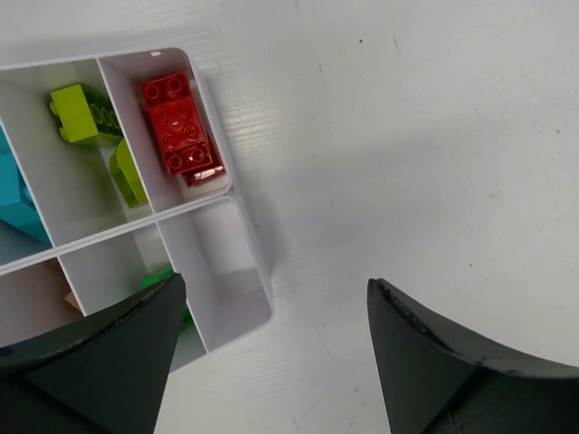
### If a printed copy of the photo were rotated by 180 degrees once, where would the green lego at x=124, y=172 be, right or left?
right

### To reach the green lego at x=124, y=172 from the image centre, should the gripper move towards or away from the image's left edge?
towards

